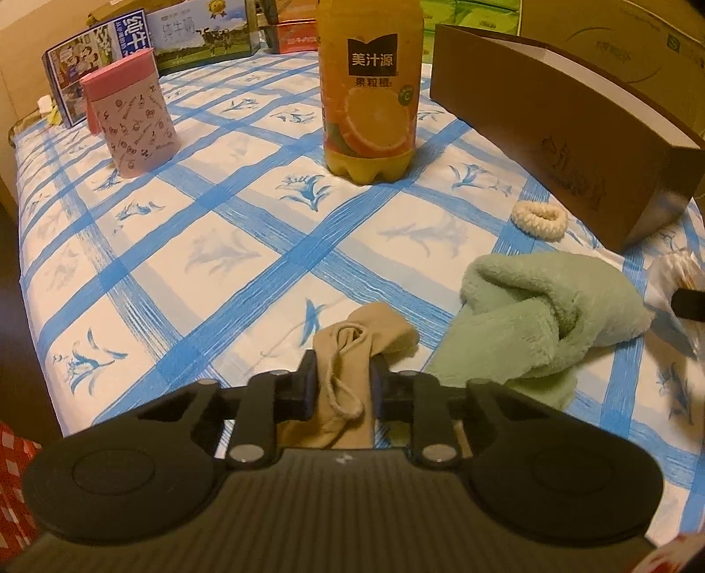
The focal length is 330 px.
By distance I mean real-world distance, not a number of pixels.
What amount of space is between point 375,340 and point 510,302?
0.235ft

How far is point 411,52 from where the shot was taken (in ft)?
0.656

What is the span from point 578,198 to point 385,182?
0.602 ft

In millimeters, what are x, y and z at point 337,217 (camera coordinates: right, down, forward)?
(-5, -46, 248)

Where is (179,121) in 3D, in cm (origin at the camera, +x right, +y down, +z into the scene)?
(-24.2, -23.3, 40.3)

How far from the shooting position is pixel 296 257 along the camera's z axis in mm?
222

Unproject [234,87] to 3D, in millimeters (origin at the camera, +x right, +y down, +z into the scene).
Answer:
(-193, -337, 487)

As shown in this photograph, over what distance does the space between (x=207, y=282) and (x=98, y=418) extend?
11.8cm

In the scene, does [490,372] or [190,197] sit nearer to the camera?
[490,372]

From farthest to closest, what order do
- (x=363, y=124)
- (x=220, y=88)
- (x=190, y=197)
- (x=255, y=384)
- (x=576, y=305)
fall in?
(x=220, y=88), (x=190, y=197), (x=363, y=124), (x=576, y=305), (x=255, y=384)

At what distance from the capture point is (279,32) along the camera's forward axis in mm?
634

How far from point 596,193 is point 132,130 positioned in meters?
0.463

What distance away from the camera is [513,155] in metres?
0.307

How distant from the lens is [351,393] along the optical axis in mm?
132

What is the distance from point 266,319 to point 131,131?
0.276 meters

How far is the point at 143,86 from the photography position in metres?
0.257

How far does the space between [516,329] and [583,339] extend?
3.4 centimetres

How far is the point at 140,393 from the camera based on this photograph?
0.512ft

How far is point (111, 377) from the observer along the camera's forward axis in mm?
161

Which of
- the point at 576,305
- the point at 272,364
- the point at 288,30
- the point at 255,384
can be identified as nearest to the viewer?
the point at 255,384

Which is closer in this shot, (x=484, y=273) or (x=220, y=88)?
(x=484, y=273)

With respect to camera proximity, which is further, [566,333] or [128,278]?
[128,278]

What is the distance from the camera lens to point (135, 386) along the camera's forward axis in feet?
0.521
